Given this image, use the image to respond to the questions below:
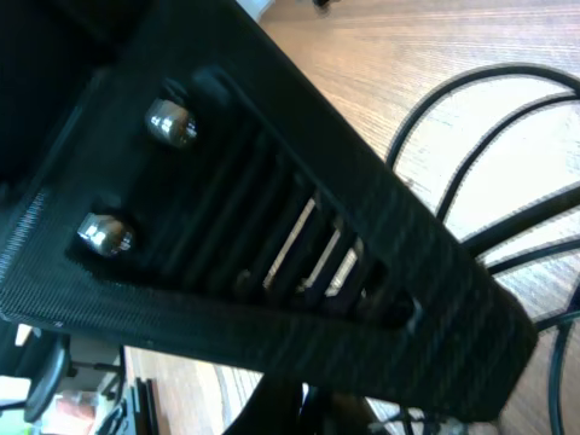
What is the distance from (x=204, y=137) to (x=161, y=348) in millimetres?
32

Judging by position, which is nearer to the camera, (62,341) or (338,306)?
(338,306)

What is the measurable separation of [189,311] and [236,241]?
0.01m

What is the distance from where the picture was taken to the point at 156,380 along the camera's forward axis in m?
0.47

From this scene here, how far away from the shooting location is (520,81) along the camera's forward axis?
23.5 cm

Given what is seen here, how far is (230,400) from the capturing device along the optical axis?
13.55 inches

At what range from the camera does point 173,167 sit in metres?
0.06

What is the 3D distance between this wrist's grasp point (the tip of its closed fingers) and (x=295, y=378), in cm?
4.2

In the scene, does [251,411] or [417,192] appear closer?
[251,411]

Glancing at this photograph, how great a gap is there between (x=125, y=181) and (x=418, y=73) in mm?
301

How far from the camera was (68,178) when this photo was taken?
6.2cm

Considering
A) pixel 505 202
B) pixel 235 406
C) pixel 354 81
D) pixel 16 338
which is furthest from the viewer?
pixel 16 338

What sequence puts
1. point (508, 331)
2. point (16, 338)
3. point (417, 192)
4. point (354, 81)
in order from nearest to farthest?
point (508, 331)
point (417, 192)
point (354, 81)
point (16, 338)

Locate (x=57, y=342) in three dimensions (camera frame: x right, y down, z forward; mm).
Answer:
(-1226, 661, 2126)

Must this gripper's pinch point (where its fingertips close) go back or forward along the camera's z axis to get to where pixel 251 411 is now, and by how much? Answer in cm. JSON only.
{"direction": "back", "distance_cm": 3.3}

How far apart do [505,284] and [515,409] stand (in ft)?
0.20

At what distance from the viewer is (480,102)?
0.25m

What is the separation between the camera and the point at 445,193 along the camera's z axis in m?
0.25

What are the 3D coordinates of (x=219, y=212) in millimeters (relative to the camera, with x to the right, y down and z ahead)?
(-11, -1, 62)

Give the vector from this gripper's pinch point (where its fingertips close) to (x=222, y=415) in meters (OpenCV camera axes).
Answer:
(-0.063, 0.138, 0.250)

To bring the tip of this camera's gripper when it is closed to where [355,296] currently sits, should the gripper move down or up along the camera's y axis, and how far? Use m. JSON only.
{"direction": "up", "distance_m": 0.023}

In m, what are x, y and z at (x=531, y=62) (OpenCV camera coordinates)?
(0.150, -0.097, 0.234)

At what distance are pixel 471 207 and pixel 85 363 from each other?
8.364 feet

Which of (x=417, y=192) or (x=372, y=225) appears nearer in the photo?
(x=372, y=225)

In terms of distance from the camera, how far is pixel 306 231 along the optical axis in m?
0.06

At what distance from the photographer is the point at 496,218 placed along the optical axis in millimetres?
216

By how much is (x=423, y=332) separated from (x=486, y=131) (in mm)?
230
